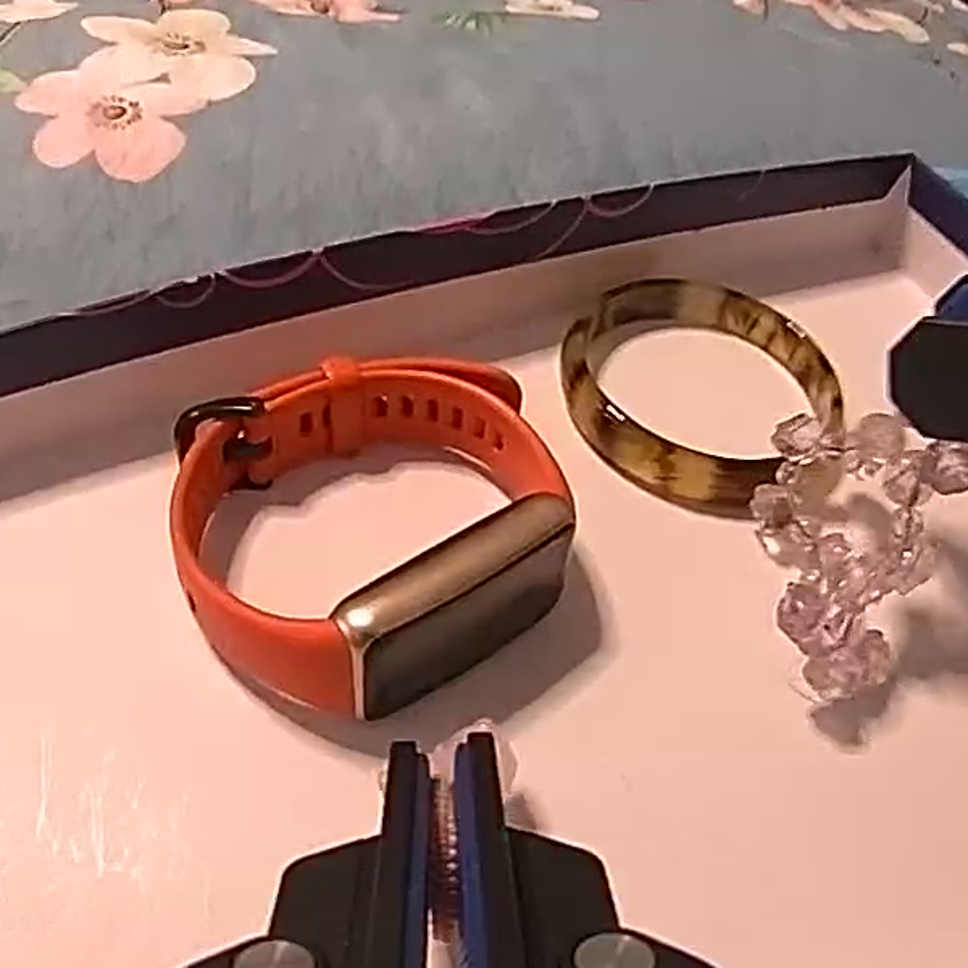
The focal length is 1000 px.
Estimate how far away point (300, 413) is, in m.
0.18
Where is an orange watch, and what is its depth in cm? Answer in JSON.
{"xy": [425, 620], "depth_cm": 14.1}
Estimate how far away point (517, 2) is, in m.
0.56
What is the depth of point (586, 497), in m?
0.19
